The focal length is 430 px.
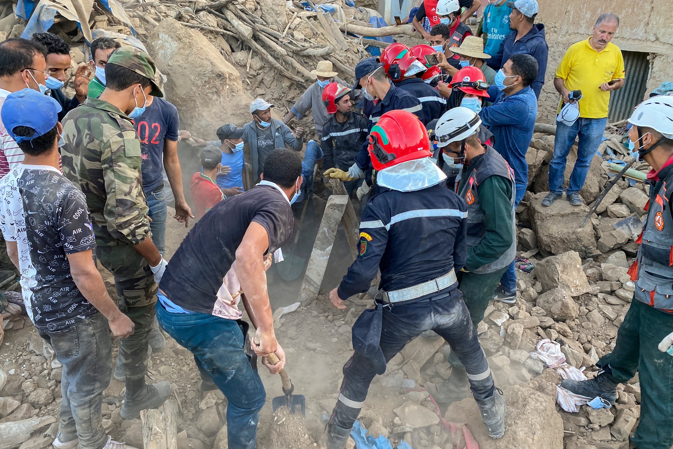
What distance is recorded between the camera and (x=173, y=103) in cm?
659

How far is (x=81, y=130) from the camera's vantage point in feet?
9.11

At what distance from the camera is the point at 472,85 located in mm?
4469

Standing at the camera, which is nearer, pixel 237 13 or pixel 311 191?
pixel 311 191

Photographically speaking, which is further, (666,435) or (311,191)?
(311,191)

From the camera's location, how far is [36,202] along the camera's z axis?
2.35 m

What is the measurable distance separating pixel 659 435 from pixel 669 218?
1.53 m

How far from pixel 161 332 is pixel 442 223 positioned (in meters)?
2.97

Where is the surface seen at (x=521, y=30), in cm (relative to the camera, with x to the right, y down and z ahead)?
(248, -260, 575)

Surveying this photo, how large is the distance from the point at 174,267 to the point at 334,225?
231 centimetres

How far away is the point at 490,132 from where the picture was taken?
12.6ft

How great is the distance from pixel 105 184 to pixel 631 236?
20.2ft

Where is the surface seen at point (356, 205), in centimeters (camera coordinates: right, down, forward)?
(27, -25, 562)

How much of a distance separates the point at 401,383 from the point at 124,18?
20.2ft

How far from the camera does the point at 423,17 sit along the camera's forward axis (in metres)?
8.34

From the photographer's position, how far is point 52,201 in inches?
92.7

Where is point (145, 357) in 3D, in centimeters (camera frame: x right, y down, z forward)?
(-151, 105, 339)

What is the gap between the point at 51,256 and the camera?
2484 millimetres

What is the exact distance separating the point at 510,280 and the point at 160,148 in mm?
3791

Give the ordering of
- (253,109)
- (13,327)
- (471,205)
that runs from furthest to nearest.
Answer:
1. (253,109)
2. (13,327)
3. (471,205)

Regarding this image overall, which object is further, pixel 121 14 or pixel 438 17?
pixel 438 17

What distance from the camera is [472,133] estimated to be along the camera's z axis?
3119 millimetres

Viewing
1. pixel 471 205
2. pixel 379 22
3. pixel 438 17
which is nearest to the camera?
pixel 471 205
